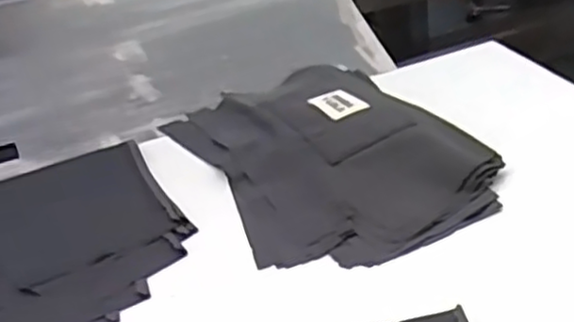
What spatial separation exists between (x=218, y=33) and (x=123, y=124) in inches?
6.93

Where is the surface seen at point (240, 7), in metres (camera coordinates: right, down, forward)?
(-0.056, -0.195, 0.931)

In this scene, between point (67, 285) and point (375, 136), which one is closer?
point (67, 285)

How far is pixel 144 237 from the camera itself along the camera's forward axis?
517 millimetres

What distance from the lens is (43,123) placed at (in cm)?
80.3

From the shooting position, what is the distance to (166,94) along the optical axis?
0.837m

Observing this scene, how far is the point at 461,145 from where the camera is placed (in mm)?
542

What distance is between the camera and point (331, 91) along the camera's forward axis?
621mm

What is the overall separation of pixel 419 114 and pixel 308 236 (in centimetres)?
15.6

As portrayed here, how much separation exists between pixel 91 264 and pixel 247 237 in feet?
0.359

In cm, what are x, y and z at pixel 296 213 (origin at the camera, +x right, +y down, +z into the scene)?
(0.8, 3.9, 51.4)

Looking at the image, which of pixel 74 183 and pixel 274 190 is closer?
pixel 274 190

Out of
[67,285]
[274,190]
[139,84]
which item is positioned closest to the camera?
[67,285]

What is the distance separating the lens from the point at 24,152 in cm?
78.5

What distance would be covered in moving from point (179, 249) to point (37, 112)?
0.383 meters

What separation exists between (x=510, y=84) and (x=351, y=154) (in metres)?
0.244

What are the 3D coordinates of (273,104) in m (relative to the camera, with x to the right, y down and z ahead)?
(-0.010, -0.049, 0.628)

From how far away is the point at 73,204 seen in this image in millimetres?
570

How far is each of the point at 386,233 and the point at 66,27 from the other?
57.3 centimetres

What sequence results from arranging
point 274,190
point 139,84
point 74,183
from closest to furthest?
1. point 274,190
2. point 74,183
3. point 139,84

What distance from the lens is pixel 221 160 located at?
58.7 centimetres

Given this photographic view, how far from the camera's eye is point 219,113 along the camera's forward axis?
2.154ft

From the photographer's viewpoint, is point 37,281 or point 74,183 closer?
point 37,281
